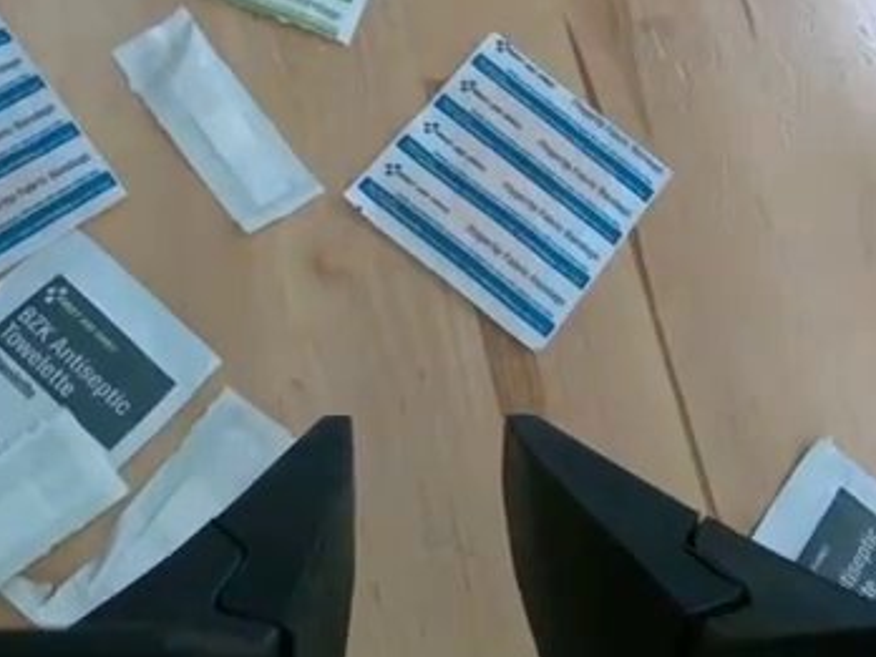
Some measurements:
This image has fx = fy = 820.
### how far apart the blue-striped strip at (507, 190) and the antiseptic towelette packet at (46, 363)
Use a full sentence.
The antiseptic towelette packet lies at a distance from the blue-striped strip of about 115 millimeters.

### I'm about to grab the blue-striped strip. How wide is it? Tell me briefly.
For the blue-striped strip, the width is 60 millimeters.

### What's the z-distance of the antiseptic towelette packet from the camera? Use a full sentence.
The camera's distance to the antiseptic towelette packet comes out to 175 millimeters.

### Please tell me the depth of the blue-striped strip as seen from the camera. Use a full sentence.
The camera is separated from the blue-striped strip by 205 millimeters.

